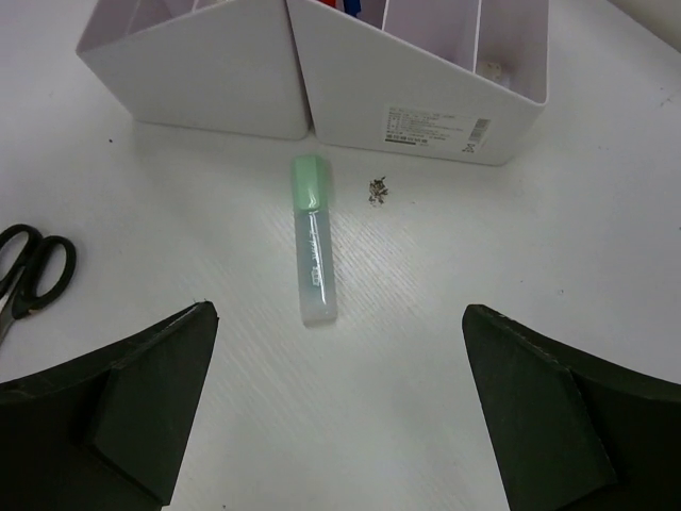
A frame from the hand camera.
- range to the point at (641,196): 11in
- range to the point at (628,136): 12in
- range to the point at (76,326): 11in
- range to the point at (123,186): 12in
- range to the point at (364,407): 10in
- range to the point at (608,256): 11in
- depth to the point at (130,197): 12in
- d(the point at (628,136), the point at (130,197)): 15in
